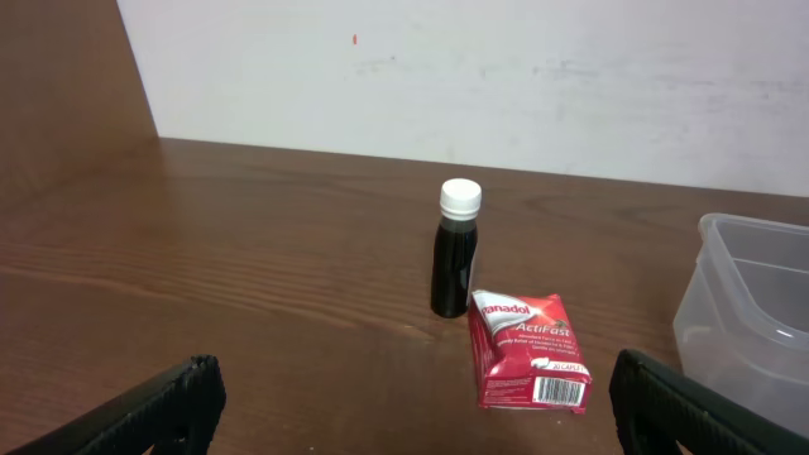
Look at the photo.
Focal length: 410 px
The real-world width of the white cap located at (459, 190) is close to 2.9 cm.
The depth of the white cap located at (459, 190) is 30.1 cm.
